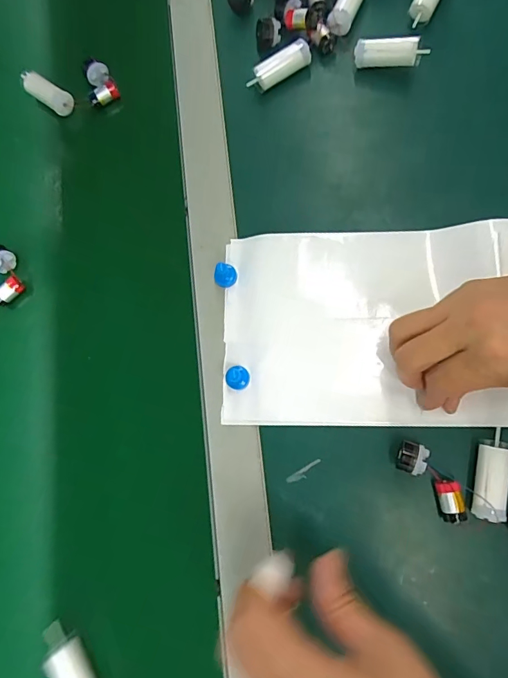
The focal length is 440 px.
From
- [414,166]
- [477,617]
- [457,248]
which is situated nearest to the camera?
[477,617]

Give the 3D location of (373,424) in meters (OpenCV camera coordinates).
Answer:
(0.089, 0.063, 0.328)

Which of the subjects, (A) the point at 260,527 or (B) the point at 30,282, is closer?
(A) the point at 260,527

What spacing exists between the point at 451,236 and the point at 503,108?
0.434 ft

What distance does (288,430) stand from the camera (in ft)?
1.108

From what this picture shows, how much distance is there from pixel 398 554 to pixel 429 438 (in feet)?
0.279

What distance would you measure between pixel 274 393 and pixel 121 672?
0.829 ft

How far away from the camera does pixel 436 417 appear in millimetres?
321

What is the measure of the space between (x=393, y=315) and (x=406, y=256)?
0.048 m

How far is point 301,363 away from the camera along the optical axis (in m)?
0.355

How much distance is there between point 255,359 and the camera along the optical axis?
0.357m

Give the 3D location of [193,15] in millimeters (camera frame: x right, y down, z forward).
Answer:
(-58, -311, 424)

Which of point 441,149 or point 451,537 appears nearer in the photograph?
point 451,537

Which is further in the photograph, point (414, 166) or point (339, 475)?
point (414, 166)

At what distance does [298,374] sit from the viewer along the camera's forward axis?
35.2 cm

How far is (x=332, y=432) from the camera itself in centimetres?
33.3

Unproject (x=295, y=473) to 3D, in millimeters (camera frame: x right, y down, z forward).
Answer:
(31, 101, 331)

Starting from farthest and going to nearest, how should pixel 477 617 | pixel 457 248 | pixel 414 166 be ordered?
1. pixel 414 166
2. pixel 457 248
3. pixel 477 617

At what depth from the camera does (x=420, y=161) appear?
0.378 metres

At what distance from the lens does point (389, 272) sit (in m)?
0.351

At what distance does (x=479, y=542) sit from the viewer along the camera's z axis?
0.307m

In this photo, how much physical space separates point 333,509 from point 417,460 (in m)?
0.071

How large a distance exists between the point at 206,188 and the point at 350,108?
146 millimetres
